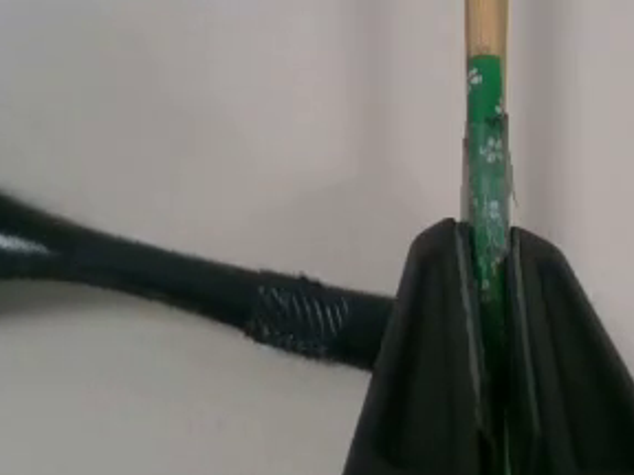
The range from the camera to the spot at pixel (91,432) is 19 centimeters.
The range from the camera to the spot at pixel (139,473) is 19 centimeters.
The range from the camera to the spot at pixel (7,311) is 21 centimeters.
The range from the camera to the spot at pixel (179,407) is 19 centimeters.
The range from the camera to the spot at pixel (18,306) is 21 centimeters.
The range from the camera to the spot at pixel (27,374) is 20 centimeters.
